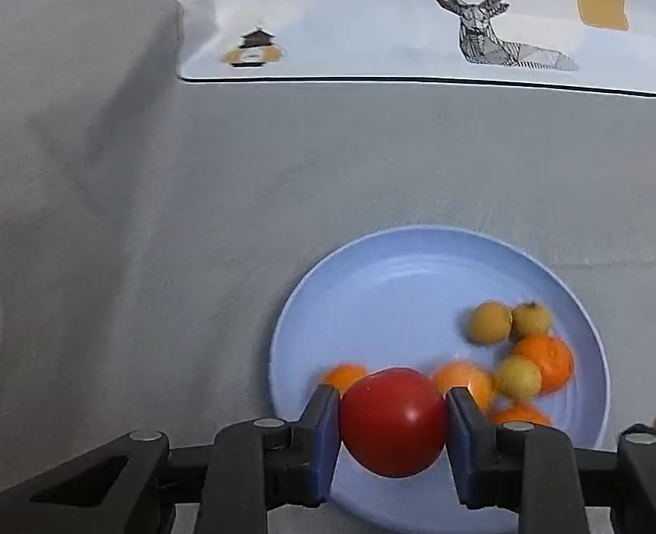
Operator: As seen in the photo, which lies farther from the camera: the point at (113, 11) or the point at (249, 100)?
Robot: point at (249, 100)
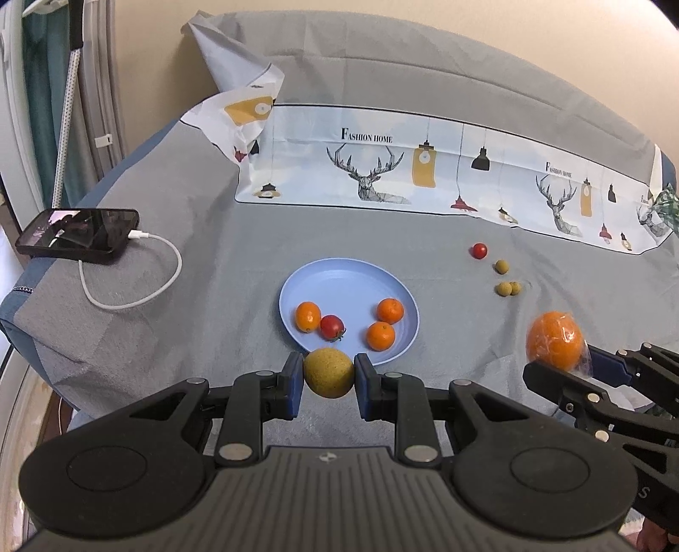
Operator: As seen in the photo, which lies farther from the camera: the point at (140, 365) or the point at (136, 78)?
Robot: point at (136, 78)
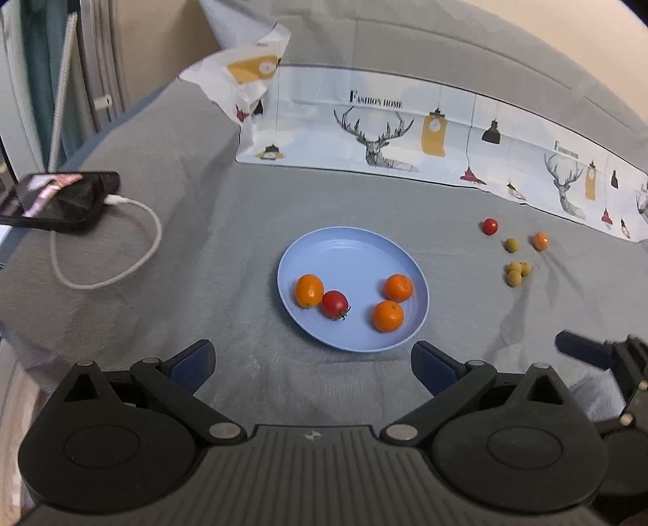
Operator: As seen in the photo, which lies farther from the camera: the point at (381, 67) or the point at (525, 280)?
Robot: point at (381, 67)
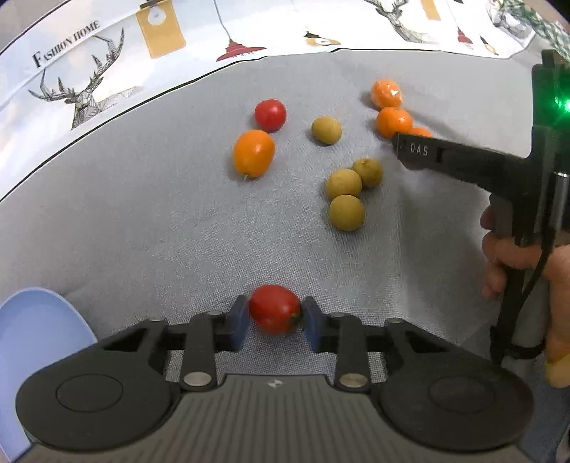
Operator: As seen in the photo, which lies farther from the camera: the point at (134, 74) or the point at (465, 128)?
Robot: point at (134, 74)
